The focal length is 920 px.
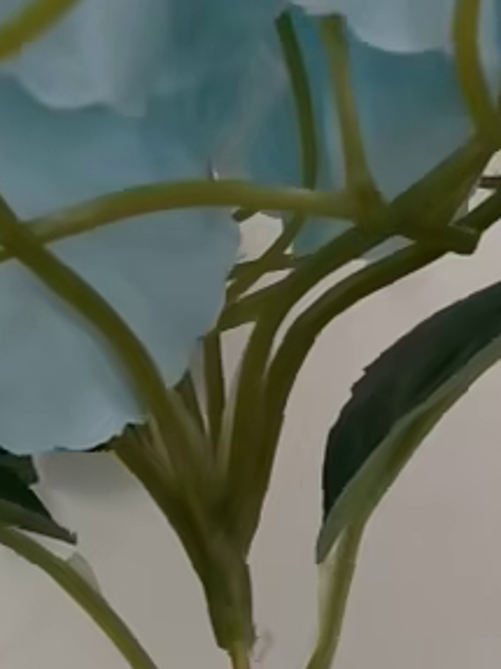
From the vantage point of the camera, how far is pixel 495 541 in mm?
378

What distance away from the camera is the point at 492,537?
379 mm

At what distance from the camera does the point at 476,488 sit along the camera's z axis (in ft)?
1.266

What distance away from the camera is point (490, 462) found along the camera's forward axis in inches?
15.25

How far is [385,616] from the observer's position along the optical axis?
0.382m

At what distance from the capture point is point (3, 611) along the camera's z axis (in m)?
0.425

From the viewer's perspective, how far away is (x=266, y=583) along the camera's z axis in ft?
1.306

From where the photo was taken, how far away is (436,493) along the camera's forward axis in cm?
39.0

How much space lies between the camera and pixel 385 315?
415 mm
